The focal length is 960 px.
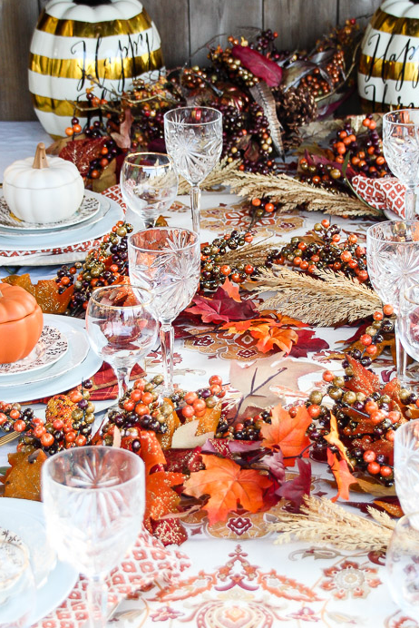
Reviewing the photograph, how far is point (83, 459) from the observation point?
73 centimetres

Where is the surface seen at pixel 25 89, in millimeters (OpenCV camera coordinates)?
(-455, -556, 2440)

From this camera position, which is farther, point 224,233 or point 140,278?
point 224,233

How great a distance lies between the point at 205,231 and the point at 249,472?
75 cm

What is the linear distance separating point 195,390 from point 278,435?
19 cm

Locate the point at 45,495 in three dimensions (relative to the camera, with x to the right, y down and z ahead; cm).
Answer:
(-11, 12, 66)

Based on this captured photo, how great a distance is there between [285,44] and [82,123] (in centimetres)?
59

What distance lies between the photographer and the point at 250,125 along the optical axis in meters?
1.85

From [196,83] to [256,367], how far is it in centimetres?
87

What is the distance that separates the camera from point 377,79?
6.70 feet

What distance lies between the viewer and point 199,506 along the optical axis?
2.94 feet

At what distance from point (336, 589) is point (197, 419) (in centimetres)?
25

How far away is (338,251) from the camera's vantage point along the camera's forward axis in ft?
4.39

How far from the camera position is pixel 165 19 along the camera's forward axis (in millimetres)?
2362

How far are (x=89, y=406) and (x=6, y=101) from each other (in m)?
1.67

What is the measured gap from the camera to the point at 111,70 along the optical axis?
202 cm

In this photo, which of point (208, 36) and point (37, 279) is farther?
point (208, 36)

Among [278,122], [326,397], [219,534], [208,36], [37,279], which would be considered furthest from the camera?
[208,36]

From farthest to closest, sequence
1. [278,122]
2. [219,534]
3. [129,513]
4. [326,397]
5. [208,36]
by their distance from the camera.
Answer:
[208,36] → [278,122] → [326,397] → [219,534] → [129,513]

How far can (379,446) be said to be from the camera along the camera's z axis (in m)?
0.91

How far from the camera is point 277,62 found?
2.02 metres

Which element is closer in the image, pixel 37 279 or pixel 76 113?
pixel 37 279

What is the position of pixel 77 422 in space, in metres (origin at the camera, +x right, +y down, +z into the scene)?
(-0.13, 0.11, 0.94)
